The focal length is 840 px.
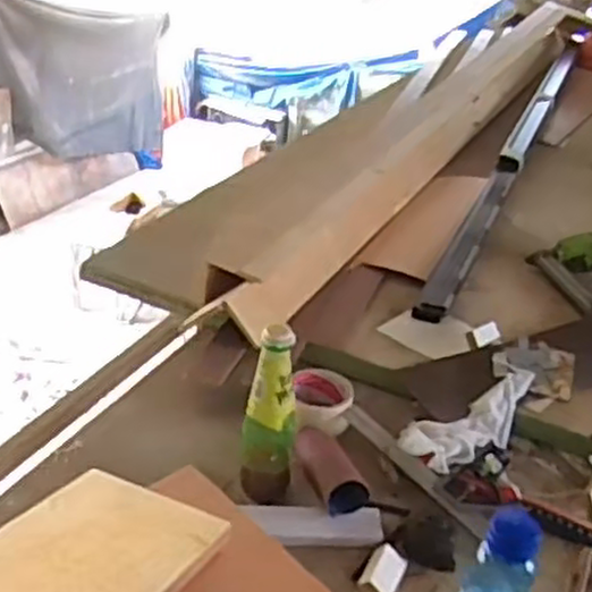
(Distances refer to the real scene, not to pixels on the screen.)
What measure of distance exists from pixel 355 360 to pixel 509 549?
50.9 cm

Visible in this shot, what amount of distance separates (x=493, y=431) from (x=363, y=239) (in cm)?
50.2

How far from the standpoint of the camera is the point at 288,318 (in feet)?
3.89

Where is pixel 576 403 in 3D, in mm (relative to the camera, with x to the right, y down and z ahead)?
(387, 147, 1116)

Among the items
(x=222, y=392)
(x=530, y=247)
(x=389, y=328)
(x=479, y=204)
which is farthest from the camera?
(x=479, y=204)

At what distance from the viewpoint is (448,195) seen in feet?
5.38

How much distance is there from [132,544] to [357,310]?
583 millimetres

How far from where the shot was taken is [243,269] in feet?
3.87

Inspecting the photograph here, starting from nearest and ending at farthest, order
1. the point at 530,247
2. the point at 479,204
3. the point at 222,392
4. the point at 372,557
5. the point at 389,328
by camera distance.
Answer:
the point at 372,557 < the point at 222,392 < the point at 389,328 < the point at 530,247 < the point at 479,204

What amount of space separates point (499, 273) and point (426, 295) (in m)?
0.16

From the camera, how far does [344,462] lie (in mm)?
955

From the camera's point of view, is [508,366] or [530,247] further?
[530,247]

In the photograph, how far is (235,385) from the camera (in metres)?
1.08

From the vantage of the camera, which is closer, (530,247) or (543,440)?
(543,440)

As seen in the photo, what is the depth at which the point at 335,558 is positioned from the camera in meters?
0.85

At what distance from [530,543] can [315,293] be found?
0.67 m

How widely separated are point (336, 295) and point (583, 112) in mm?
1495

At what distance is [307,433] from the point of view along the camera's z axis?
1003mm

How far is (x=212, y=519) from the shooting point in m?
0.81

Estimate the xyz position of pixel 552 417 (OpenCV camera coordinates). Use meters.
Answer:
(0.341, 0.161, 1.076)

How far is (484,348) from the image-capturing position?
1191mm

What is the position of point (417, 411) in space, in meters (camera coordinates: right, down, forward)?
(0.157, 0.148, 1.058)

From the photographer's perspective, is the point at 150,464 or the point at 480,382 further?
the point at 480,382
